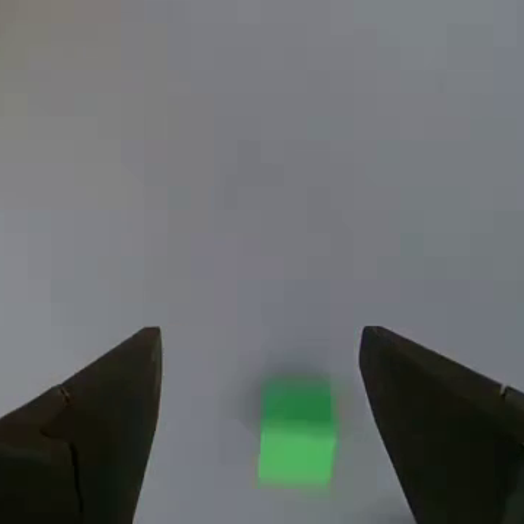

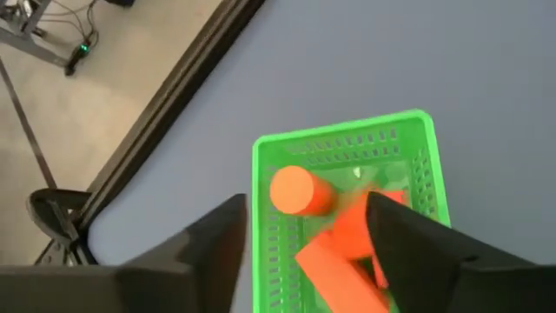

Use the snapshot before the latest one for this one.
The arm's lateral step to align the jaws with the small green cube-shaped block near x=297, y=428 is 0.9 inches right.
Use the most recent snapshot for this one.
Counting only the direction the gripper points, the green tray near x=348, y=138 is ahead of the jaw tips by 3.5 inches.
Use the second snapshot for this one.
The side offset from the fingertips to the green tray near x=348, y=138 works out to 1.4 inches right.
